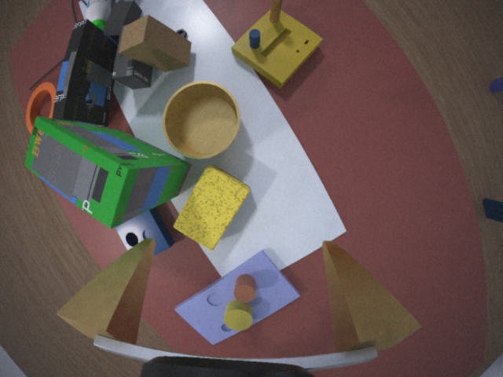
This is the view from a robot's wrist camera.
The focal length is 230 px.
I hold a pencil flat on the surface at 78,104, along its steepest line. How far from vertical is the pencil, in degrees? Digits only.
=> 0
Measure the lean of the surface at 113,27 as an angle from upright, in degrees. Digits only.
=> 90
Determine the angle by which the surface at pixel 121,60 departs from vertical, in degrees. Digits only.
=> 90
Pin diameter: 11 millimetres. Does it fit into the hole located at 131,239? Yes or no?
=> yes
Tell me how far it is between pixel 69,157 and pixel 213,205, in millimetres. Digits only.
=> 181
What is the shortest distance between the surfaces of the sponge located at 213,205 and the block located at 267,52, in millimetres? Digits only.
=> 143
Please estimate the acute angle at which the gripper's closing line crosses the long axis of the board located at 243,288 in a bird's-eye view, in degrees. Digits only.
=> 38
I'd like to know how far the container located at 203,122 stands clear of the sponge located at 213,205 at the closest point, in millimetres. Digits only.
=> 9
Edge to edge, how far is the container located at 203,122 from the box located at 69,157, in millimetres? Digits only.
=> 12
